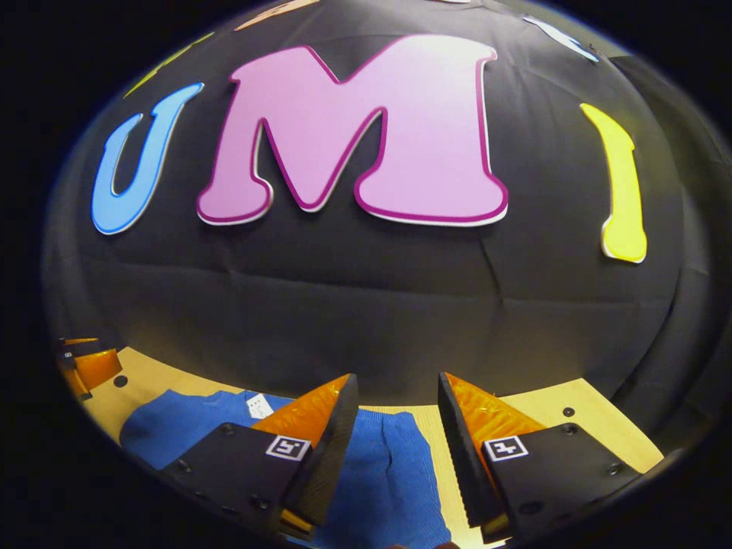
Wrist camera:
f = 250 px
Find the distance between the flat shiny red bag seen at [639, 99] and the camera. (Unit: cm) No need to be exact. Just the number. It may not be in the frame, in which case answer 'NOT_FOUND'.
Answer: NOT_FOUND
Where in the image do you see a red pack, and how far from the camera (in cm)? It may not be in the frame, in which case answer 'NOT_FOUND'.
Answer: NOT_FOUND
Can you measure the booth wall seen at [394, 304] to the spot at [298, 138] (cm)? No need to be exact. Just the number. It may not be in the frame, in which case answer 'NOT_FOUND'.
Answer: 22
